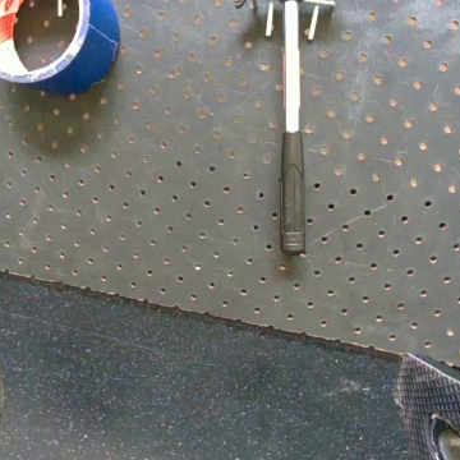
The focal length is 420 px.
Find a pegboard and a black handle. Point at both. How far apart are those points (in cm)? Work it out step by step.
Pegboard: at (99, 191), depth ≈ 33.6 cm
Black handle: at (293, 199), depth ≈ 30.4 cm
Gap across the image ≈ 14.9 cm
Depth gap = 33.6 - 30.4 = 3.2 cm
Distance = √(gap across the image² + depth gap²) = √(14.9² + 3.2²) = 15.2 cm
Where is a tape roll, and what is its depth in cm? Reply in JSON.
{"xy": [77, 70], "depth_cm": 28.1}
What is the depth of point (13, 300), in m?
0.342
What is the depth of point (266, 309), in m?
0.330
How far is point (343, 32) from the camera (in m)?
0.276
